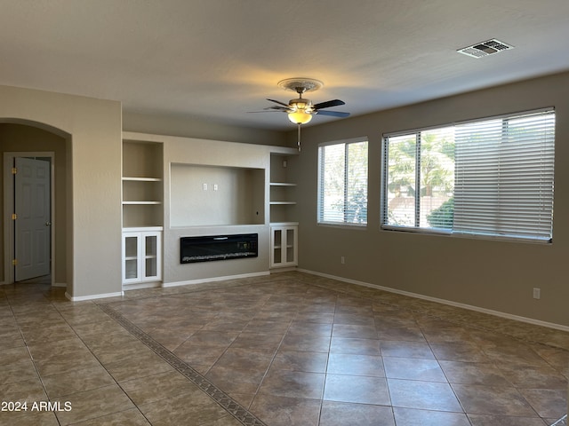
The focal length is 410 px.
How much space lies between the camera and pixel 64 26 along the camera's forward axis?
10.6ft

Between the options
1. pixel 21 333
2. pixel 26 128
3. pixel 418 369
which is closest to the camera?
pixel 418 369

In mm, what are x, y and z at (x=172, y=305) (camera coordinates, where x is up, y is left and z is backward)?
(-1211, 1454, -5328)

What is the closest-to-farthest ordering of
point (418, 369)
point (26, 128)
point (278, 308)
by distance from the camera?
1. point (418, 369)
2. point (278, 308)
3. point (26, 128)

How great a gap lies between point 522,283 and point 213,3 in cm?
438

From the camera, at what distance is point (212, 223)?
7.47 metres

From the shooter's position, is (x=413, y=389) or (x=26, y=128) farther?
(x=26, y=128)

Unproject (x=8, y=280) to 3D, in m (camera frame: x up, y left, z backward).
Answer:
(-1.11, 4.51, -6.69)

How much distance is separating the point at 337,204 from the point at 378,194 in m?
0.98

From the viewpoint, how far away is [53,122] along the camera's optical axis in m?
5.25

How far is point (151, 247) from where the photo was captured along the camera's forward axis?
6.39 meters

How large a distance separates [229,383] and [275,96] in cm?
367

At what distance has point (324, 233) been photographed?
741 cm

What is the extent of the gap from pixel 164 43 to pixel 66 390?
9.47 ft

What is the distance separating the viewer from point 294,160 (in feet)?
26.6

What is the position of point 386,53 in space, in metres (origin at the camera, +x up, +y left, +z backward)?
(1.49, -0.95, -3.81)

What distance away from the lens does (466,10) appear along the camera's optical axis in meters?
2.93

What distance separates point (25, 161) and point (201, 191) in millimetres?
2959

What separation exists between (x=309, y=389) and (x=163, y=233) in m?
4.13

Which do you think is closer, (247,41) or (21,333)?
(247,41)

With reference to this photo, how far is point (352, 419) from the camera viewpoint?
259 centimetres

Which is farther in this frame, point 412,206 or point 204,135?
point 204,135

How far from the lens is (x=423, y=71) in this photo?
14.2ft
